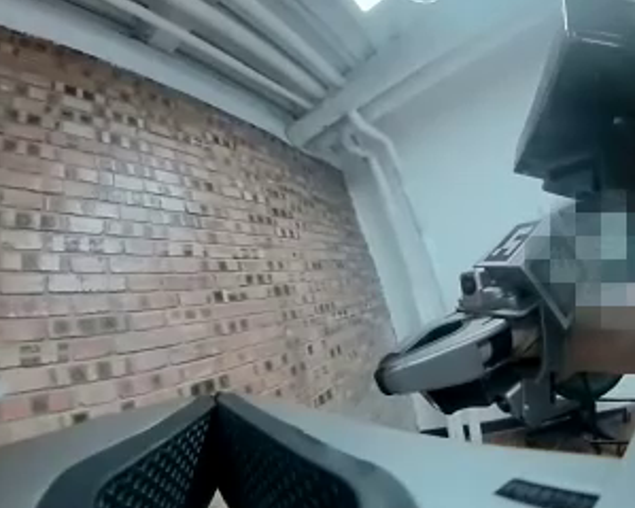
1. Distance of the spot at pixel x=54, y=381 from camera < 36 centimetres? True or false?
False.
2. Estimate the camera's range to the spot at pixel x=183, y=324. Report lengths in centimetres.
About 98.3 centimetres.
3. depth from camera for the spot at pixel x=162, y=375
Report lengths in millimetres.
About 855 millimetres.
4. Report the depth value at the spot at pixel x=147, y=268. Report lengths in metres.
About 0.924 metres.
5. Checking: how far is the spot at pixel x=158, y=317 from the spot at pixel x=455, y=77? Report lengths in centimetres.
About 258.1 centimetres.
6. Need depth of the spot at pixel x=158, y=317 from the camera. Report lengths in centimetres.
About 90.4 centimetres.
